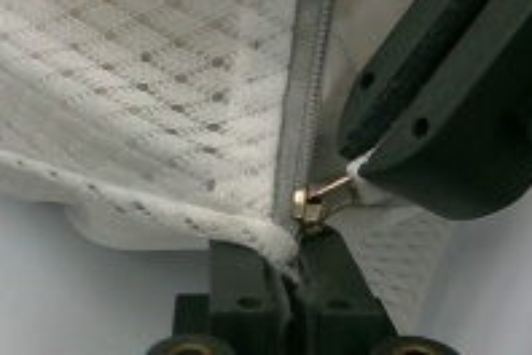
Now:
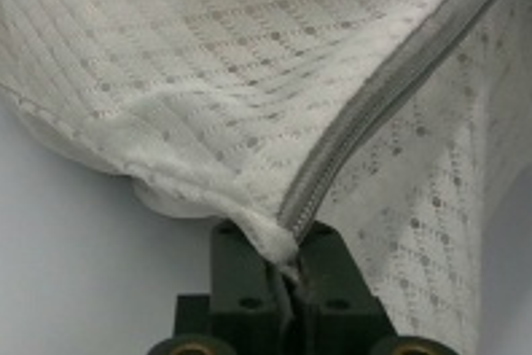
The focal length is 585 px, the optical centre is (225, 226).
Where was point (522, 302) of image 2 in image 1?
[482, 295]
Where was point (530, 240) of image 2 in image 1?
[487, 227]
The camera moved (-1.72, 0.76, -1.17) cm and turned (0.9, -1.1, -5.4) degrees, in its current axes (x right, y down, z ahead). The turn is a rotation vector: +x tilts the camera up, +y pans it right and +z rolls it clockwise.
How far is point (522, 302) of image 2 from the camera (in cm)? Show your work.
In image 1: (482, 295)
Lens distortion: small
With the camera's turn undone = (482, 295) rotated by (-0.9, 1.1, 5.4) degrees = (488, 330)
Parallax in x = 488 - 522 = -34 px
Pixels from centre = 488 - 225 = 263 px
Depth = (focal length * move right - pixels from centre * move ahead) / parallax = (585 * (-1.72) - 263 * (-1.17)) / (-34) = (-1006.2 - (-307.71)) / (-34) = -698.49 / (-34) = 20.5 cm
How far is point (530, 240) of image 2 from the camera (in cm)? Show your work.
In image 1: (487, 227)
Lens distortion: small
With the camera's turn undone = (487, 227) rotated by (-0.9, 1.1, 5.4) degrees = (499, 262)
Parallax in x = 499 - 530 = -31 px
Pixels from centre = 499 - 225 = 274 px
Depth = (focal length * move right - pixels from centre * move ahead) / parallax = (585 * (-1.72) - 274 * (-1.17)) / (-31) = (-1006.2 - (-320.58)) / (-31) = -685.62 / (-31) = 22.1 cm
